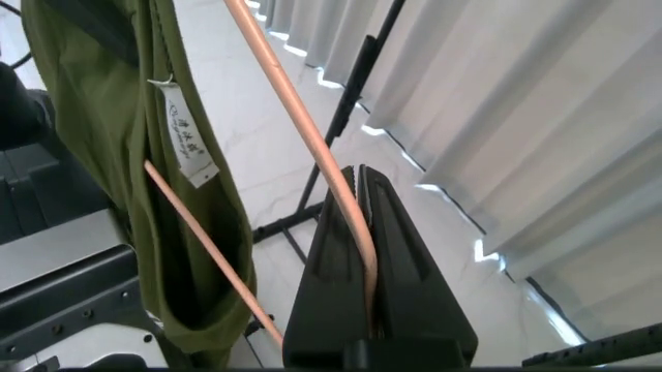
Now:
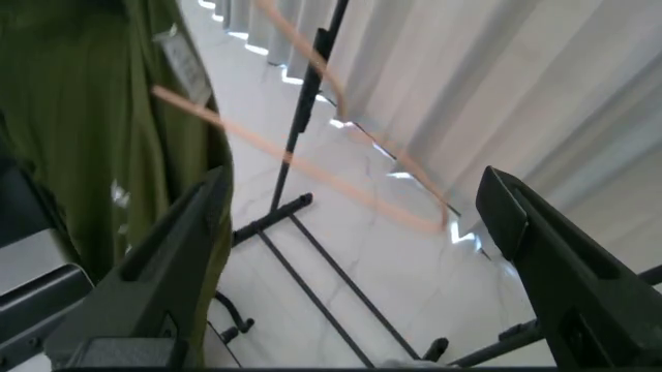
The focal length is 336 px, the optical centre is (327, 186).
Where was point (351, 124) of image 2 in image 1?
[382, 132]
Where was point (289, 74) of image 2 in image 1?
[325, 77]
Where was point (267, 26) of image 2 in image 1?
[309, 28]
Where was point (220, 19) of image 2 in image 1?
[263, 18]
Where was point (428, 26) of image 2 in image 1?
[472, 40]
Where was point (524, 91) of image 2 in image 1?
[568, 113]
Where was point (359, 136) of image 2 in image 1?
[389, 145]
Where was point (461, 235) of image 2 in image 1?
[486, 254]
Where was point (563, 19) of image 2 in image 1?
[617, 42]
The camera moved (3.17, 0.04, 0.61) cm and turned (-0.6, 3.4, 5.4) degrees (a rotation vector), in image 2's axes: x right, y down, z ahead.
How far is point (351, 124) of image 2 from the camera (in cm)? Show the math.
Match in image 1: (382, 132)
Lens distortion: small
Without the rotation = (382, 132) rotated by (0.6, -3.4, -5.4) degrees = (356, 125)
Parallax in x = 356 − 351 = 5 px, too small to triangulate
Depth ≈ 174.9 cm
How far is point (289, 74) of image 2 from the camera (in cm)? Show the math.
Match in image 1: (325, 77)
Lens distortion: small
Without the rotation = (325, 77) rotated by (0.6, -3.4, -5.4) degrees = (295, 74)
Parallax in x = 295 − 289 = 6 px, too small to triangulate
Depth ≈ 185.5 cm
